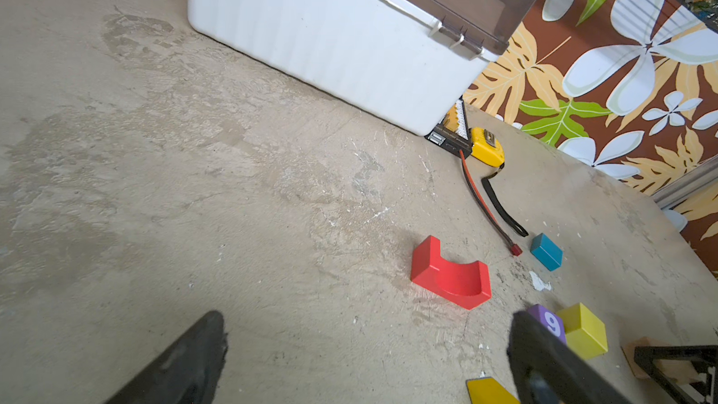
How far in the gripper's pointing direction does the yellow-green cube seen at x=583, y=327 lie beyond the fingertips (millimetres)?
Approx. 118 mm
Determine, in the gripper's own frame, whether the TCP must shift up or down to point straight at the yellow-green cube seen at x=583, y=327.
Down
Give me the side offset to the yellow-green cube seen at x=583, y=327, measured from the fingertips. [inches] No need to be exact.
8 in to the right
